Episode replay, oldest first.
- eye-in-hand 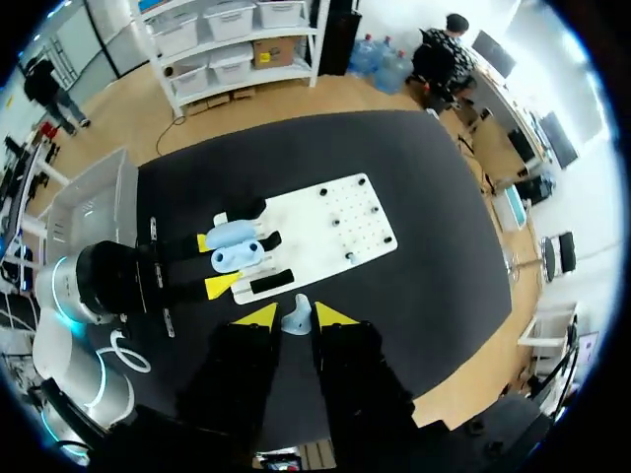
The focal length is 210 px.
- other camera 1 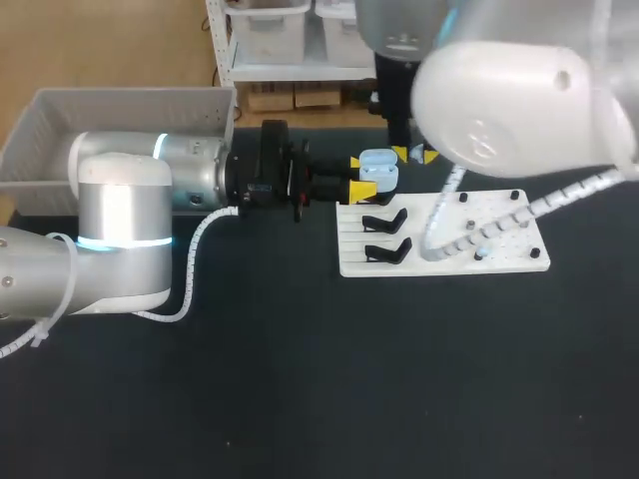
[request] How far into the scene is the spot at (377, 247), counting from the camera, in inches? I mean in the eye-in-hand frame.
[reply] 13.8
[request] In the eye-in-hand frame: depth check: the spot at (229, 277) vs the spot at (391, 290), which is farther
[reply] spot at (391, 290)
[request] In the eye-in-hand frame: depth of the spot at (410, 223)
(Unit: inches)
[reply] 14.8
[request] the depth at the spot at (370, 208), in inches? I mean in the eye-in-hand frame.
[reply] 14.5
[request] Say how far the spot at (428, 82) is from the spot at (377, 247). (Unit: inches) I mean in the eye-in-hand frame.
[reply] 78.6
